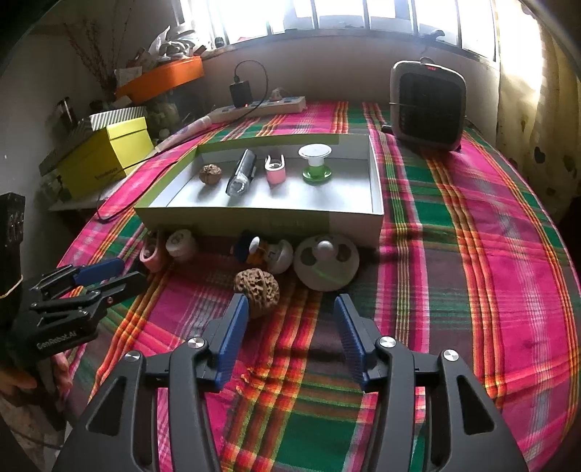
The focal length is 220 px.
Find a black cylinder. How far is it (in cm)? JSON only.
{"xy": [242, 177], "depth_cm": 21.7}
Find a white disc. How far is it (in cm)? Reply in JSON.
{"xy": [326, 261], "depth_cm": 14.5}
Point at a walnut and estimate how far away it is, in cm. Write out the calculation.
Pixel: (210, 173)
Endpoints: (202, 182), (218, 166)
Apparent size = √((218 - 202)² + (182 - 166)²) = 23 px
Actual size ≈ 2.7 cm
Depth = focal length · actual size / apparent size = 220 · 2.7 / 23 = 25.8 cm
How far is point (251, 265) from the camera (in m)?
0.174
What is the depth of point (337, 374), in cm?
11.1
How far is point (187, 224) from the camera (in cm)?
19.4
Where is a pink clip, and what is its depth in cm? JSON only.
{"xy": [275, 171], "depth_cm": 23.1}
